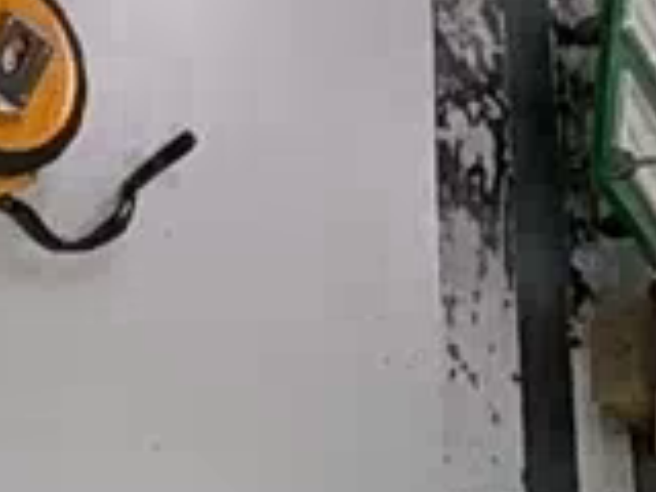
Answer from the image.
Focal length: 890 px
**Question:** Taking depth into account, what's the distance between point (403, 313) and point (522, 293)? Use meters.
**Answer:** Somewhere around 1.91 metres.

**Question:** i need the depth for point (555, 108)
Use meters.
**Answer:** It's roughly 2.75 metres from the lens.

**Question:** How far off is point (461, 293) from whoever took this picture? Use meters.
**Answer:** 2.11 metres or so.

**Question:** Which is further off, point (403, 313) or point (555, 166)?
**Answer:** Point (555, 166) is farther.

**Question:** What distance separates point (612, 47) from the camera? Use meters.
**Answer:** That's 2.61 metres.

